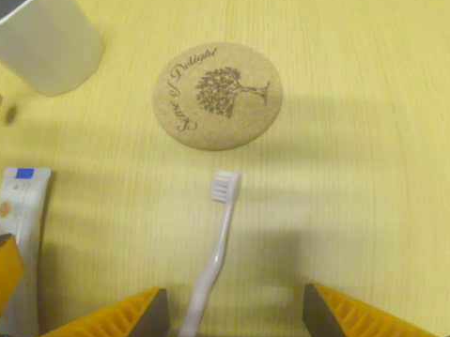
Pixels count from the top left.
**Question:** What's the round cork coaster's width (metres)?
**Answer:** 0.091

